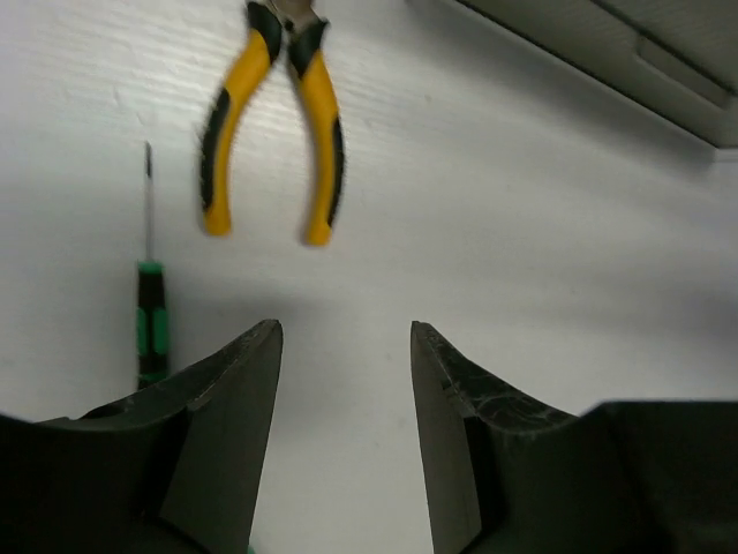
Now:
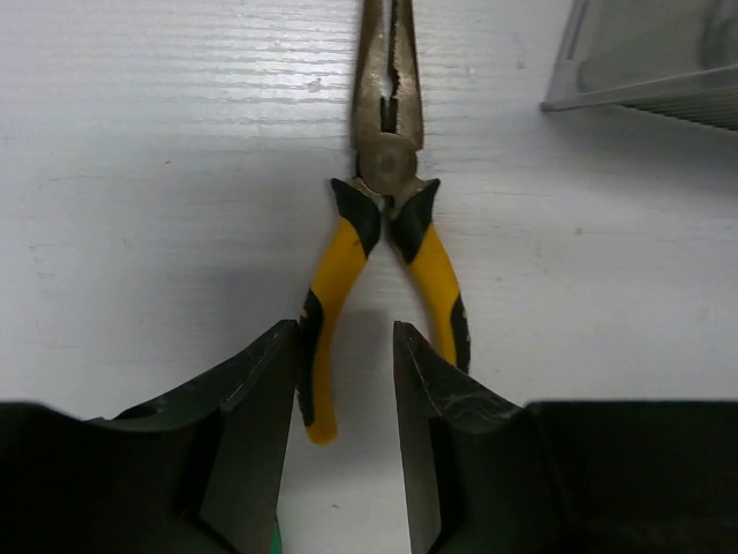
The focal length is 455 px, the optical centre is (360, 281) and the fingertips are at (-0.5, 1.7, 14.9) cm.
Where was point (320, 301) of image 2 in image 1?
[230, 94]
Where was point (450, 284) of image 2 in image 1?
[331, 101]
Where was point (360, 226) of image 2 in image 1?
[268, 34]
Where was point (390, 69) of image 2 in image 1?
out of view
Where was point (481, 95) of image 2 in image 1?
out of view
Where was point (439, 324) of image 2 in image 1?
[322, 136]
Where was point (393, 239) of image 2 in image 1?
[290, 57]
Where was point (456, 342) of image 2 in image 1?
[334, 151]
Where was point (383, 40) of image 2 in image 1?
out of view
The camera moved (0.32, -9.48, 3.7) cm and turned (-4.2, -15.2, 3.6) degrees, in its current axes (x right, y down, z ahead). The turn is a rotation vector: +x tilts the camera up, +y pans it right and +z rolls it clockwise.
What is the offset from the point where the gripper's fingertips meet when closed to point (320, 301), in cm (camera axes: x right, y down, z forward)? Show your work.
Match in image 1: (230, 94)
Lens distortion: small
Without the rotation = (230, 94) rotated by (4.2, 15.2, -3.6) degrees = (340, 67)
Parallax in y = 67 − 301 = -234 px
Pixels from centre = 67 − 281 = -214 px
Depth = (focal length × move down − pixels from centre × move ahead) / parallax = (455 × (-9.48) − (-214) × 3.7) / (-234) = (-4313.4 − (-791.8)) / (-234) = -3521.6 / (-234) = 15.0 cm
Right of the camera = (x − centre x) × depth / focal length = (320 − 360) × 15.0 / 455 = -1.3 cm
Down from the camera = (y − centre y) × depth / focal length = (301 − 281) × 15.0 / 455 = 0.7 cm
From the fingertips = (right, down, depth) − fingertips = (-1.3, 0.7, 15.0) − (-0.5, 1.7, 14.9) = (-0.8, -1.0, 0.1) cm
Is that point where the fingertips would close? maybe
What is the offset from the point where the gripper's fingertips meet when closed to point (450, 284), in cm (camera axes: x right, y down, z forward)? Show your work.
Match in image 1: (331, 101)
Lens distortion: small
Without the rotation = (331, 101) rotated by (4.2, 15.2, -3.6) degrees = (441, 56)
Parallax in y = 56 − 284 = -228 px
Pixels from centre = 56 − 281 = -225 px
Depth = (focal length × move down − pixels from centre × move ahead) / parallax = (455 × (-9.48) − (-225) × 3.7) / (-228) = (-4313.4 − (-832.5)) / (-228) = -3480.9 / (-228) = 15.3 cm
Right of the camera = (x − centre x) × depth / focal length = (450 − 360) × 15.3 / 455 = 3.0 cm
Down from the camera = (y − centre y) × depth / focal length = (284 − 281) × 15.3 / 455 = 0.1 cm
From the fingertips = (right, down, depth) − fingertips = (3.0, 0.1, 15.3) − (-0.5, 1.7, 14.9) = (3.5, -1.6, 0.4) cm
Is that point where the fingertips would close? maybe
